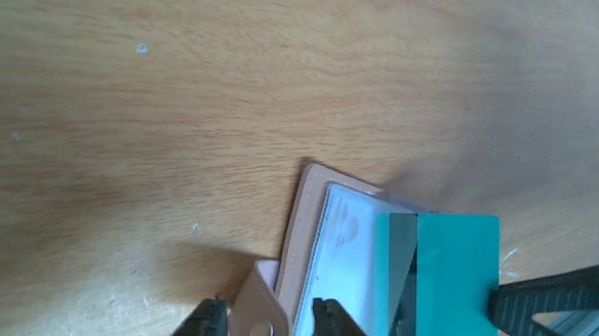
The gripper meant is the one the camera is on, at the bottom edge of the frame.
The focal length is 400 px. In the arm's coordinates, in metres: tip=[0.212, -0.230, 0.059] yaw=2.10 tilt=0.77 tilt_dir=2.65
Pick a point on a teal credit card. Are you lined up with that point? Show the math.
Teal credit card: at (451, 295)
Where the gripper would land if it went straight down: (173, 268)
Offset right in the picture ~ 0.115 m
Offset up in the picture ~ -0.025 m
Picture right, in the arm's axes = (cos(yaw), sin(yaw)) = (cos(2.10), sin(2.10)) = (-0.505, 0.863)
Picture up, in the arm's axes = (-sin(yaw), cos(yaw)) = (-0.863, -0.505)
Move = offset right * picture right + offset up * picture up = 0.115 * (-0.505, 0.863) + (-0.025) * (-0.863, -0.505) = (-0.037, 0.112) m
Target = tip + move = (0.212, -0.230) + (-0.037, 0.112) = (0.175, -0.118) m
Length of the move = sqrt((-0.037)**2 + 0.112**2) = 0.118 m
Lined up (within 0.02 m)? 0.118 >= 0.02, so no
